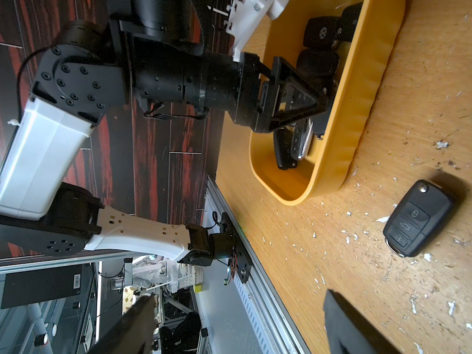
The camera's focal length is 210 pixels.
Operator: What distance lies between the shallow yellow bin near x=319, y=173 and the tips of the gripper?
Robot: About 16.2 centimeters
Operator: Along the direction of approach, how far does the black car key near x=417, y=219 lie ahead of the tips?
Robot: About 8.7 centimeters
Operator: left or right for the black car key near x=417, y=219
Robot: Right
